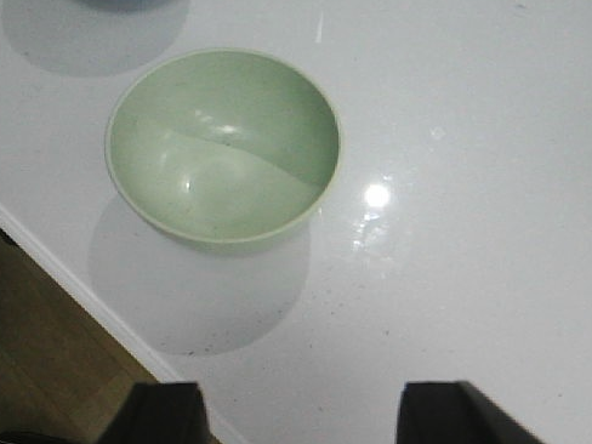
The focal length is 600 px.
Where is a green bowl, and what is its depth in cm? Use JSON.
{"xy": [223, 135], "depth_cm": 40.5}
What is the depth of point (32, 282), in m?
1.151
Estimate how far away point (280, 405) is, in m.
0.337
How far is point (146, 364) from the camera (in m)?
0.345
